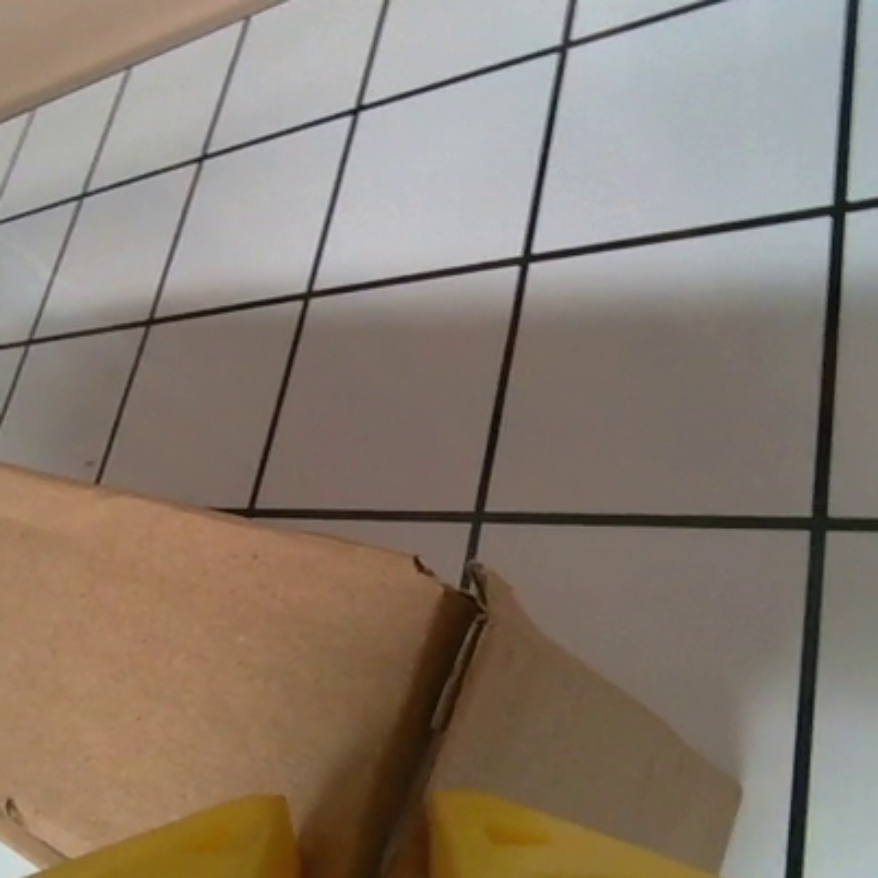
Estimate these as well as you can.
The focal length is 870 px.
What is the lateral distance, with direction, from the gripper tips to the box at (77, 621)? 4.0 cm left
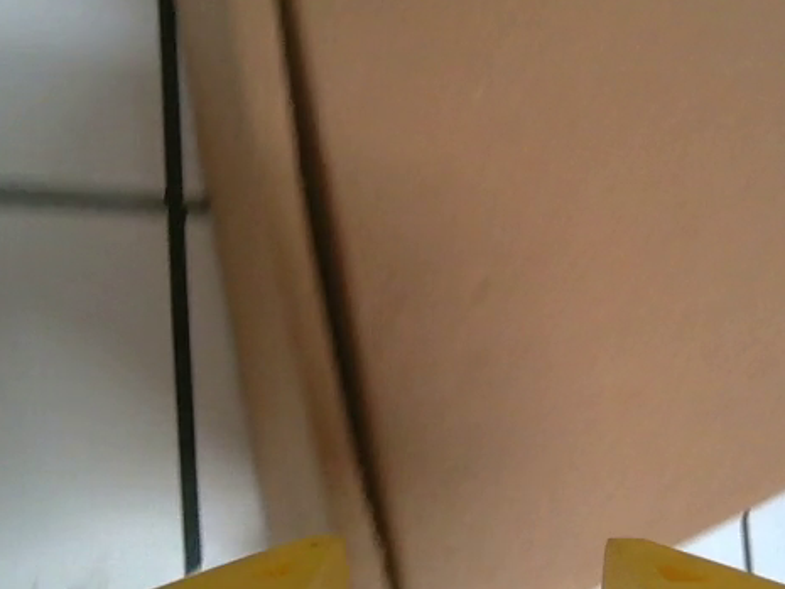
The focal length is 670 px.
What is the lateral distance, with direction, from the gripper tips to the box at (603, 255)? 2.9 cm right
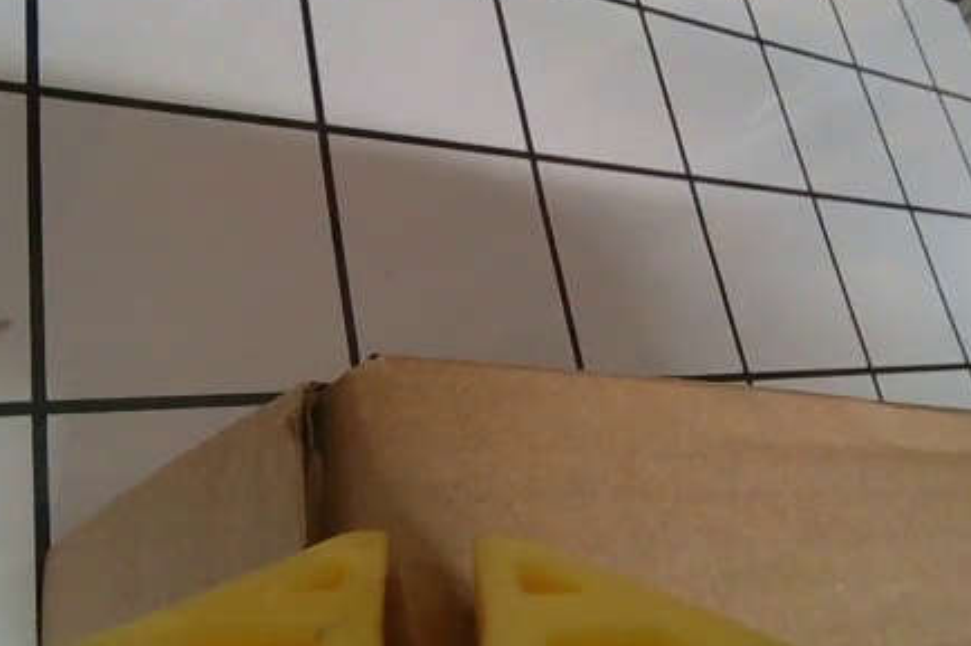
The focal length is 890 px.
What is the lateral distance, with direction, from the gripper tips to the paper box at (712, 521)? 3.9 cm right
